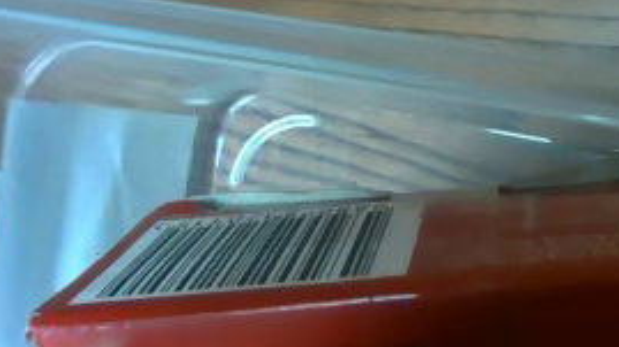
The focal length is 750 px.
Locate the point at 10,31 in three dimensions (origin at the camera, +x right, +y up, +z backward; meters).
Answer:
(-0.092, 0.045, -0.258)

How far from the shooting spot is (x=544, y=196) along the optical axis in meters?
0.077

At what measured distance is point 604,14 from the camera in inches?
6.83

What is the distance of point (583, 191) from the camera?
0.252ft

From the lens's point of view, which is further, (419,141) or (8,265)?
(8,265)

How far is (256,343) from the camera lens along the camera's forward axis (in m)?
0.067

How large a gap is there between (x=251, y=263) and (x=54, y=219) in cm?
18.9

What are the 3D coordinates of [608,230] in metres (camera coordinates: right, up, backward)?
(0.028, -0.005, -0.066)

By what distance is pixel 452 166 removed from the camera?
0.191 meters

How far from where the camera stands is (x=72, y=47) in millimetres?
247

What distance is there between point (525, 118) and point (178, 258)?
12.7cm

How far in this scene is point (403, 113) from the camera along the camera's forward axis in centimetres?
19.8

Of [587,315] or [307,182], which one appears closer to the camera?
[587,315]

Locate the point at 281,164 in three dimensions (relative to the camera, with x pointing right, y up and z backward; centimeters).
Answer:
(-0.7, 0.3, -21.4)

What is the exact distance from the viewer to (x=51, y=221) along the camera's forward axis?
0.814 feet

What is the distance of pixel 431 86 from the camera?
0.194 metres

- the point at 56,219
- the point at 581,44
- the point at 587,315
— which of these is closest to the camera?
the point at 587,315

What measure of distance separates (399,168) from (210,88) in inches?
2.46

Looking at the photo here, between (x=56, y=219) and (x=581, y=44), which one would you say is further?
(x=56, y=219)

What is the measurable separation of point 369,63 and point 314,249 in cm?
13.5

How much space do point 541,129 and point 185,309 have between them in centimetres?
13.4

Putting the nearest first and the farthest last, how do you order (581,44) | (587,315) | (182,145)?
(587,315) < (581,44) < (182,145)
